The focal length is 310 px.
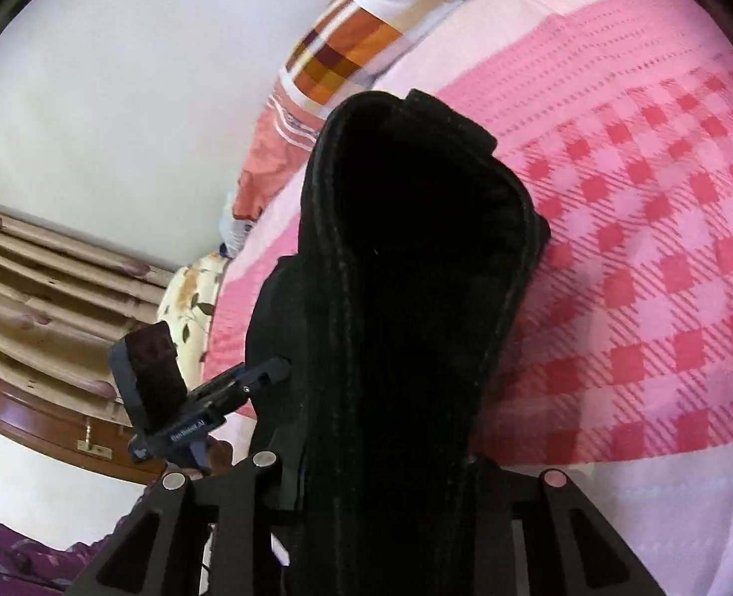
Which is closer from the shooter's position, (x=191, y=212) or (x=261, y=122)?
(x=261, y=122)

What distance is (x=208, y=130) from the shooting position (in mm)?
583

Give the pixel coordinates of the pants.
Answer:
(413, 281)

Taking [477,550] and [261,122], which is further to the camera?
[261,122]

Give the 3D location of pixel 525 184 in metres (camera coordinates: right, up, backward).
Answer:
(0.077, 0.056, -0.127)

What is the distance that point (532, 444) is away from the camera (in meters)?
0.09

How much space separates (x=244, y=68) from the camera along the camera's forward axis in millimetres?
450

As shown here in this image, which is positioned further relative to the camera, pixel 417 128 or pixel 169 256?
pixel 169 256

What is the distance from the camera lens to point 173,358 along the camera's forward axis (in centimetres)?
26.1

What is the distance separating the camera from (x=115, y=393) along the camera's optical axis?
82.4cm

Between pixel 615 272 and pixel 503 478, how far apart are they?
81 mm

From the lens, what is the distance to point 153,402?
205 mm

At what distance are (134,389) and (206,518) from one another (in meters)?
0.20

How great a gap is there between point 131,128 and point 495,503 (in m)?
0.91

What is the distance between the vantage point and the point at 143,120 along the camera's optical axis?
50.5 cm

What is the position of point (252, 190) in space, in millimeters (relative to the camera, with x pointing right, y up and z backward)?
(-245, 236, -604)

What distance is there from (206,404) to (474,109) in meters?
0.29

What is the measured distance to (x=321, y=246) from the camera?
6.3 cm
